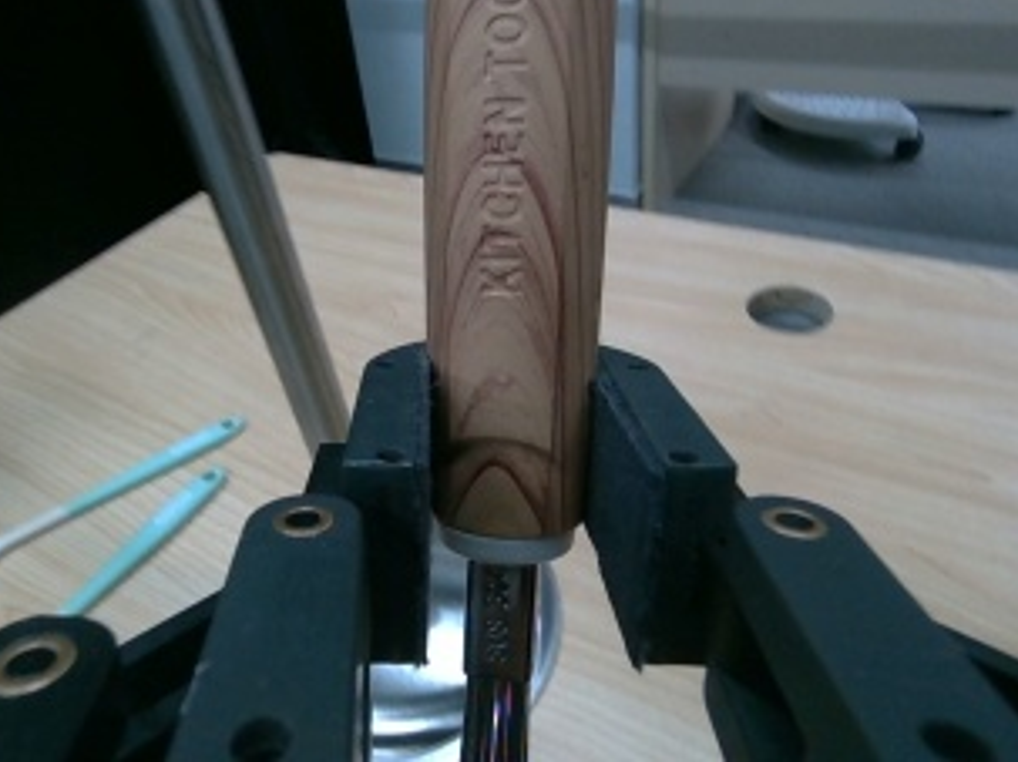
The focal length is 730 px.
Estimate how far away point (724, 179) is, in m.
1.708
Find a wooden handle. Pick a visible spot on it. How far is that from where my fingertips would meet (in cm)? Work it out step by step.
Where the fingertips would meet: pixel (502, 401), depth ≈ 11.2 cm
Wooden handle: pixel (519, 8), depth ≈ 8.5 cm
Ahead = object depth - fingertip depth = 8.5 - 11.2 = -2.7 cm
Right of the fingertips ≈ 0.0 cm
Down from the fingertips ≈ -4.7 cm
Straight-line distance = sqrt(ahead^2 + right^2 + down^2) = sqrt((-2.7)^2 + 0.0^2 + (-4.7)^2) = 5.4 cm
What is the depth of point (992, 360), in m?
0.390
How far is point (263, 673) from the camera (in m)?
0.052
